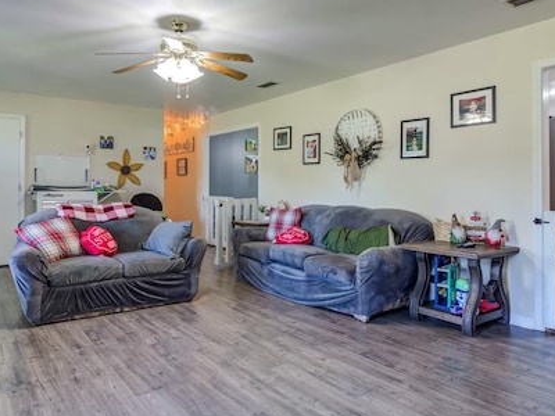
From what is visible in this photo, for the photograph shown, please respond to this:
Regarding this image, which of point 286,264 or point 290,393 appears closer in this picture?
point 290,393

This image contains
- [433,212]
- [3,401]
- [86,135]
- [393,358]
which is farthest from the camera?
[86,135]

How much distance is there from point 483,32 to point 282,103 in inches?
115

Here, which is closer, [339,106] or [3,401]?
[3,401]

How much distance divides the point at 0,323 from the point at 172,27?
278cm

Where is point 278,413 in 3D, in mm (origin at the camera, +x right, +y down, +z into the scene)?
(0, 1020, 2200)

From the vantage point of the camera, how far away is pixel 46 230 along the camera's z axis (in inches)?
154

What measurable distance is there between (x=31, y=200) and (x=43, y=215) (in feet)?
6.78

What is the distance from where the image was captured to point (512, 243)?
11.9 ft

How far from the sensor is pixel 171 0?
285 centimetres

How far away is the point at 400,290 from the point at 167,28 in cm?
294

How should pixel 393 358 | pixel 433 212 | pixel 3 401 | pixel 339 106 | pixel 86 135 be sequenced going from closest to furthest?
pixel 3 401, pixel 393 358, pixel 433 212, pixel 339 106, pixel 86 135

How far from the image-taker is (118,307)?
12.5 ft

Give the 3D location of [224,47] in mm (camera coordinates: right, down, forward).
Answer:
(-493, -1477, 3853)

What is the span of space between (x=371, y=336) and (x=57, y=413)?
7.06 ft

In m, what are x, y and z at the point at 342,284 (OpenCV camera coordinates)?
(0.55, 0.65, 3.75)

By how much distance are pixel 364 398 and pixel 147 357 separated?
1.41 meters

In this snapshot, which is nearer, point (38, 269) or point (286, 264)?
point (38, 269)

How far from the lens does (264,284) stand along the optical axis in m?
4.62

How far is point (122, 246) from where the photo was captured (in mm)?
4436

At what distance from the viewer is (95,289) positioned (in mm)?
3670

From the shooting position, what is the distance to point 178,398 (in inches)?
91.4

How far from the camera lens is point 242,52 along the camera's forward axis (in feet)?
13.1
